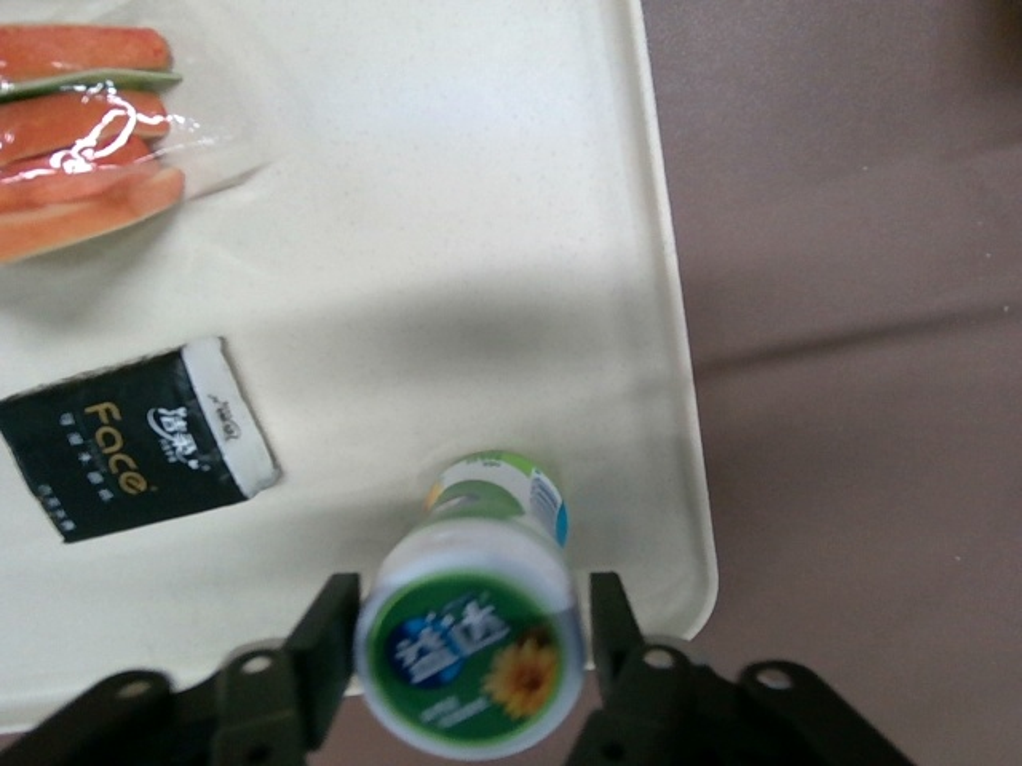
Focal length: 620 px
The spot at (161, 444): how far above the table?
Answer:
31 mm
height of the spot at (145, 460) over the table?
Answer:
31 mm
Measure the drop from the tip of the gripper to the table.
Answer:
68 mm
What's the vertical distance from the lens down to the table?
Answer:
199 mm
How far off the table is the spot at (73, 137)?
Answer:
36 mm
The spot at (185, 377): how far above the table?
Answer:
28 mm
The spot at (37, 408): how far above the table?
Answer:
30 mm
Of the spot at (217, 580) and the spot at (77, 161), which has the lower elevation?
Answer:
the spot at (217, 580)
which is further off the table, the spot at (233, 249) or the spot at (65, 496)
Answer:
the spot at (65, 496)
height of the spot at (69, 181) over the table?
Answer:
39 mm
